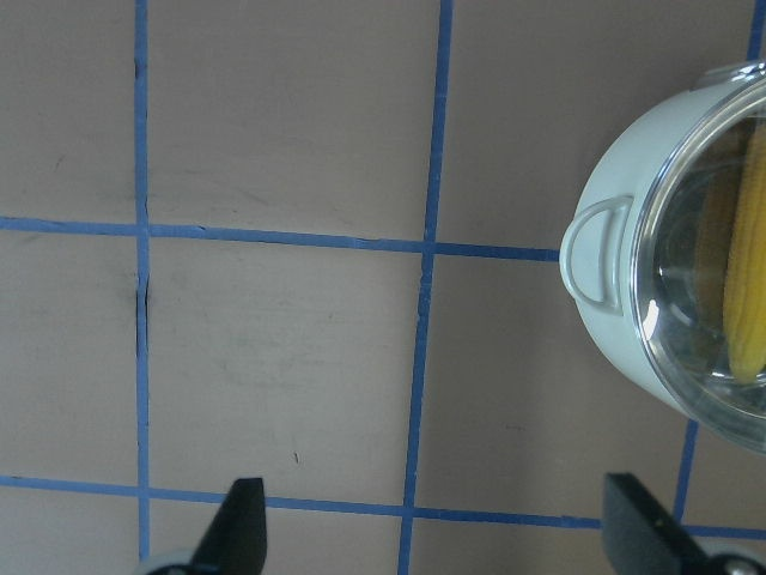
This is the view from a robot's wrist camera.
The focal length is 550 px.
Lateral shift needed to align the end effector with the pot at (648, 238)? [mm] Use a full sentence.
The left/right gap between the gripper fingers and the pot at (648, 238) measures 139 mm right.

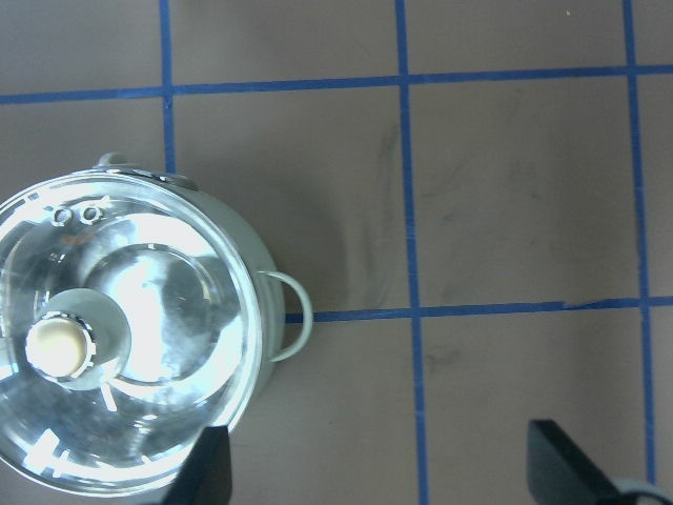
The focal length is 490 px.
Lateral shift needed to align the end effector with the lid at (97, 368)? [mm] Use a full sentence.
The left/right gap between the gripper fingers and the lid at (97, 368) measures 177 mm left.

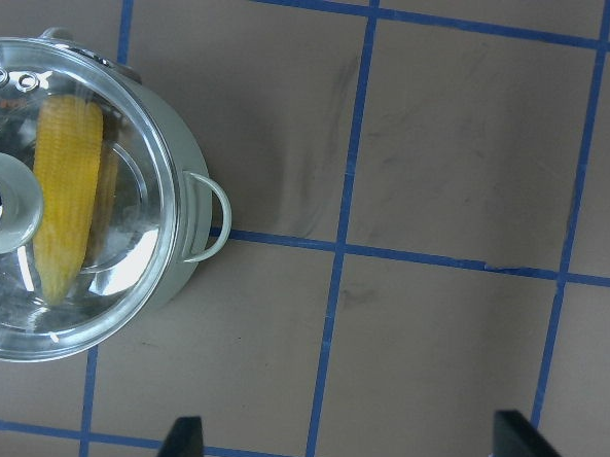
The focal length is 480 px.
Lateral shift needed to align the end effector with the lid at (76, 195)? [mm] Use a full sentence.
The left/right gap between the gripper fingers and the lid at (76, 195) measures 203 mm left.

